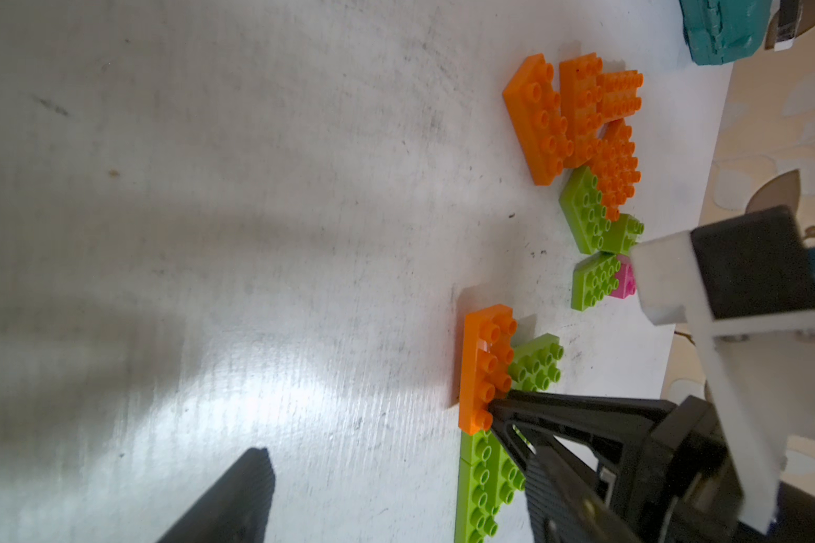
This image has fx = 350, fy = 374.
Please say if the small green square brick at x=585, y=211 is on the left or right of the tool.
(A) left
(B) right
B
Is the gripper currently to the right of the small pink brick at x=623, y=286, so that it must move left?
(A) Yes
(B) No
B
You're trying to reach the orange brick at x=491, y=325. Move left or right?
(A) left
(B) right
B
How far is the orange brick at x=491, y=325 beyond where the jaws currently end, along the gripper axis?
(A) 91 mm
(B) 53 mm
A
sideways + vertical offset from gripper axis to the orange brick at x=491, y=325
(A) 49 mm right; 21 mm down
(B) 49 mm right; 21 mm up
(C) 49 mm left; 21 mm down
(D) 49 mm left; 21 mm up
A
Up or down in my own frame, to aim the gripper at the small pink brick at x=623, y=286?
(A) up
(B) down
B
